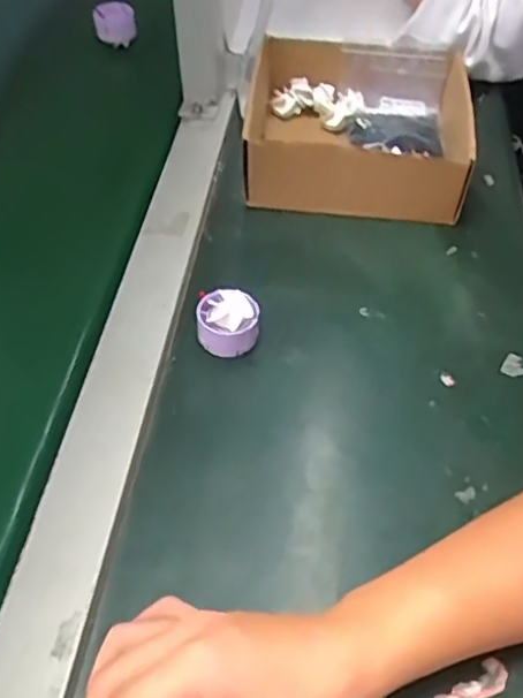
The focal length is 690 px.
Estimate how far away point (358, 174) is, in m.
0.65
